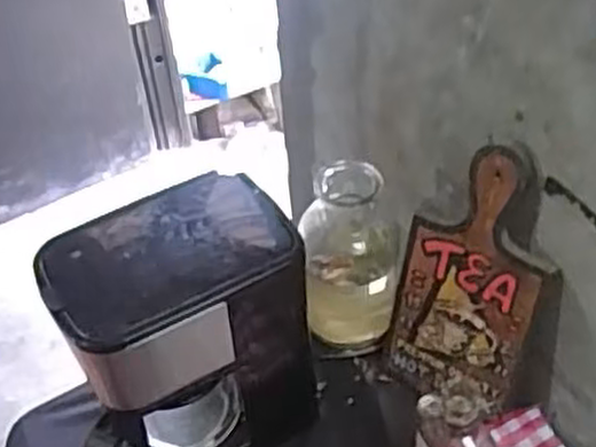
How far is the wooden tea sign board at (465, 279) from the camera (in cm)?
79.3
